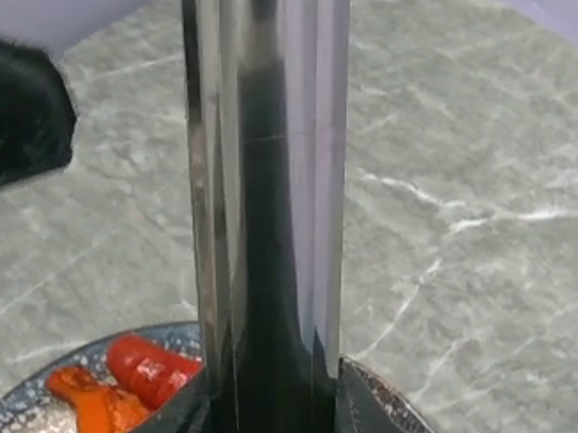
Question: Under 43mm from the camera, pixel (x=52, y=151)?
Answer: No

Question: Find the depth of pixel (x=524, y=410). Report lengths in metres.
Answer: 0.31m

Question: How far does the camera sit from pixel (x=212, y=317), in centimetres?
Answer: 12cm

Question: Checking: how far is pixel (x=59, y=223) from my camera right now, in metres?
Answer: 0.44m

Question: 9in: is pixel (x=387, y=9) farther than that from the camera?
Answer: Yes

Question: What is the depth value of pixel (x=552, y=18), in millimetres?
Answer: 475mm

